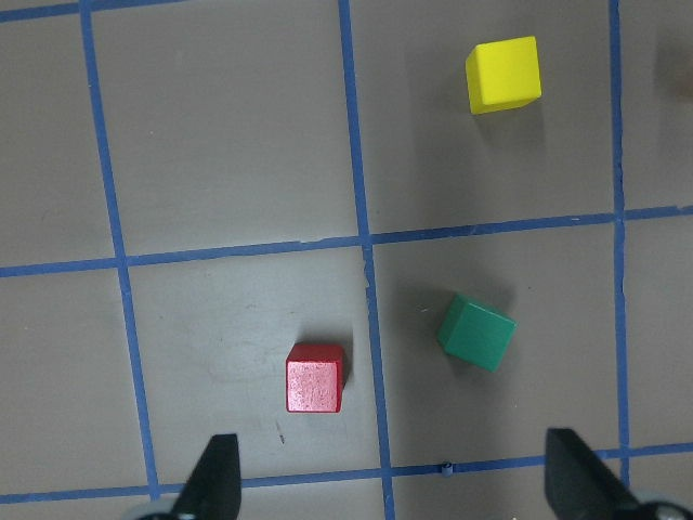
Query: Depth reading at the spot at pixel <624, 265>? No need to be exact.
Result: Estimated at 48 centimetres.
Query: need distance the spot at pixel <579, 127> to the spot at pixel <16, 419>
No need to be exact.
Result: Approximately 63 centimetres.
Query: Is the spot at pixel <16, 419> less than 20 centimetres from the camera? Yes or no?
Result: no
